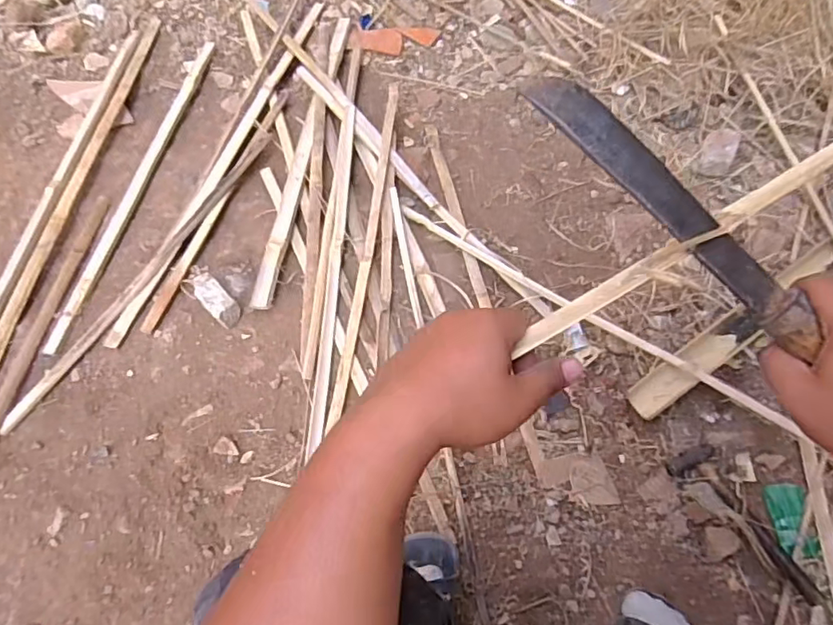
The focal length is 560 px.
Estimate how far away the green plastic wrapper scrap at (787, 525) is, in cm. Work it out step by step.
Edges: (784, 483), (805, 557)
Physical size ≈ 10.9 cm
Size in the image = sqrt((805 - 784)^2 + (557 - 483)^2) = 77 px
Depth = focal length * physical size / size in the image = 560 * 10.9 / 77 = 79.3 cm
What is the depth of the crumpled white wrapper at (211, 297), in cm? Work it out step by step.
Edges: (188, 275), (238, 321)
Physical size ≈ 10.8 cm
Size in the image = sqrt((238 - 188)^2 + (321 - 275)^2) = 68 px
Depth = focal length * physical size / size in the image = 560 * 10.8 / 68 = 88.9 cm
